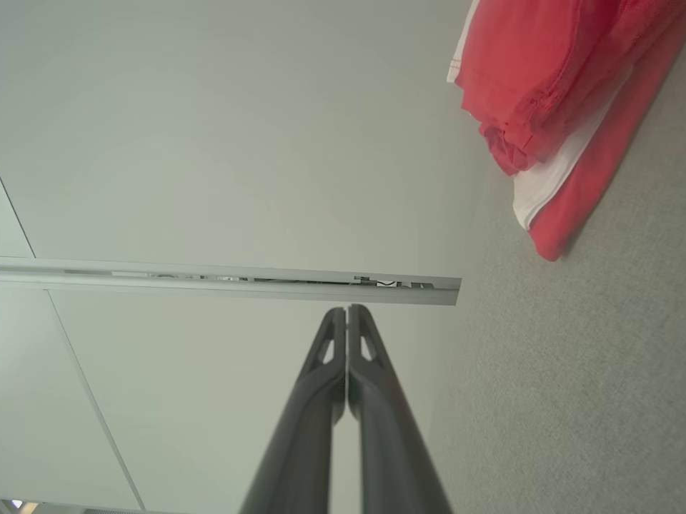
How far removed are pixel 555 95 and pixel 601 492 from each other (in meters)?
0.207

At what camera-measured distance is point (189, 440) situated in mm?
998

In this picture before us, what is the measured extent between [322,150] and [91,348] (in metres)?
0.758

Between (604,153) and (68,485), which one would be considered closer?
(604,153)

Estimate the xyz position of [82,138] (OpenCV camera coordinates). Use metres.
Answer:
(-0.476, -0.216, 0.623)

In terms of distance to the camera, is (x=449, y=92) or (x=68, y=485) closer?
(x=449, y=92)

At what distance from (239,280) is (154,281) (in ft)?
0.611

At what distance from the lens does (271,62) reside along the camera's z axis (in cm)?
57.5

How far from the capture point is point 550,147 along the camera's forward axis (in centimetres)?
19.2

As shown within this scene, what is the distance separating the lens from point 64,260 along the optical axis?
0.747 m

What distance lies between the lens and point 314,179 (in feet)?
2.183

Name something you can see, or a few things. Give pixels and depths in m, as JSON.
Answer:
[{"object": "garment", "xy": [531, 79], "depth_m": 0.187}]

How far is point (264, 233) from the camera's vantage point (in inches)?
28.38

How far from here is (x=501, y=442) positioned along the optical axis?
0.293m

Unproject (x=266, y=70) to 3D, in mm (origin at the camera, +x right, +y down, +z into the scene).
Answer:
(-130, -313, 580)

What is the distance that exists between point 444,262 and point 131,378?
832 mm

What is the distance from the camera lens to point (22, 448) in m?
1.064

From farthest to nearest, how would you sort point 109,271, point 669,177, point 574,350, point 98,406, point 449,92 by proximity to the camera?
point 98,406 → point 109,271 → point 449,92 → point 574,350 → point 669,177
